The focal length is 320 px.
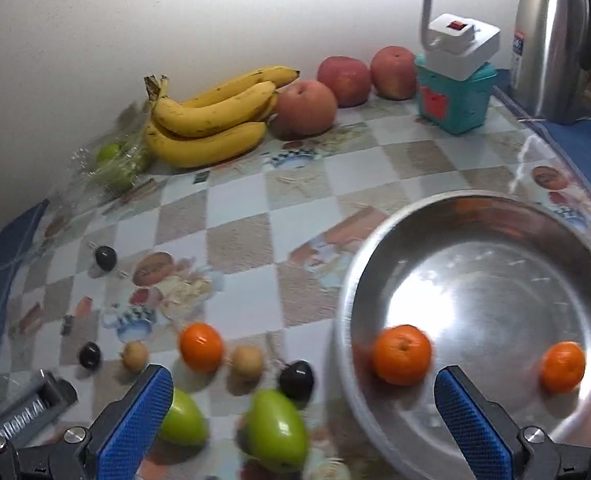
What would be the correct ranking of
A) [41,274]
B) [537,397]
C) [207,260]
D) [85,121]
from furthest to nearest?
1. [85,121]
2. [41,274]
3. [207,260]
4. [537,397]

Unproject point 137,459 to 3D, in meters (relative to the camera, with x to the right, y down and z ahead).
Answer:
(-0.048, 0.063, 0.068)

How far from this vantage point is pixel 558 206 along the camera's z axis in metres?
0.24

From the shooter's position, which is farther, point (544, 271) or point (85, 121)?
point (85, 121)

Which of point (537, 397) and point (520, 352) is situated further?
point (520, 352)

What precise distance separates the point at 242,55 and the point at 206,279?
13.40 inches

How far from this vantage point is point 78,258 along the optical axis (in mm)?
351

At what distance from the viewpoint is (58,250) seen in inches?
14.79

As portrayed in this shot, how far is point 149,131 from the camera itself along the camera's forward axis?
1.258ft

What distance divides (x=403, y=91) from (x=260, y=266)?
309 mm

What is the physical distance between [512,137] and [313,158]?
25.6 centimetres

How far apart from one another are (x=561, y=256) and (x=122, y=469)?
12.26 inches

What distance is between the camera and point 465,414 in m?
0.07

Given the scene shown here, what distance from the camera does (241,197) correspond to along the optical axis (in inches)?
13.08

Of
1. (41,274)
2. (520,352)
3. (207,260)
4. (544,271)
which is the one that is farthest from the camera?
(41,274)

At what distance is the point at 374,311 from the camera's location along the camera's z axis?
0.708 ft

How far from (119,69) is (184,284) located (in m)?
0.38

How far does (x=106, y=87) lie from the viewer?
0.41 metres

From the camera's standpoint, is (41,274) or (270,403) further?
(41,274)

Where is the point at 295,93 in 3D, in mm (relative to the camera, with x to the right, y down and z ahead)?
(-1, -176, 350)

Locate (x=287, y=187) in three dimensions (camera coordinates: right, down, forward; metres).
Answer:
(-0.008, -0.055, 0.326)

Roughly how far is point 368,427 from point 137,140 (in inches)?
16.79

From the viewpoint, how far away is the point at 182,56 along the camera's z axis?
40.1cm
